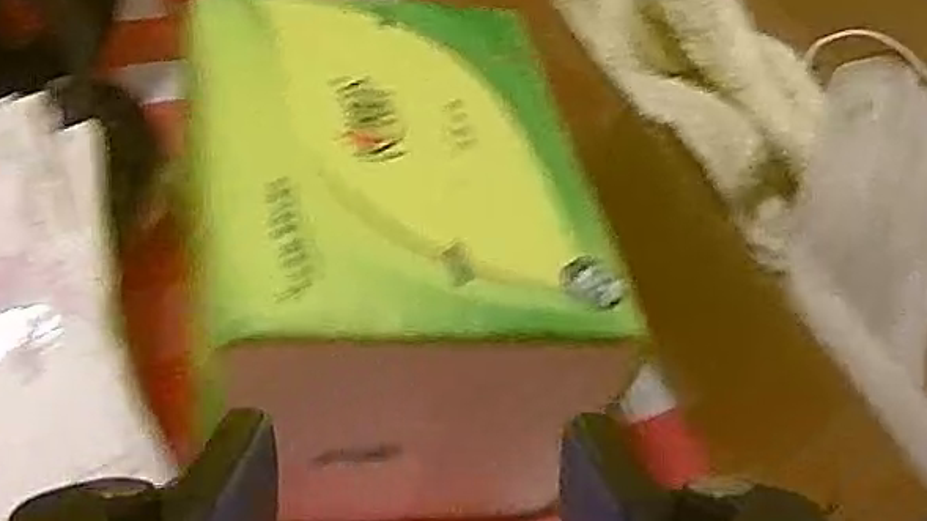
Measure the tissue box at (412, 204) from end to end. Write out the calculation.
True size ≈ 14.0 cm
Endpoints: (404, 4), (426, 517)
Size in the image = √((426 − 404)² + (517 − 4)²) = 513 px
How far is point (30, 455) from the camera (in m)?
0.251
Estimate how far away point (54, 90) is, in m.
0.317
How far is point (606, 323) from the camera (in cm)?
25.8
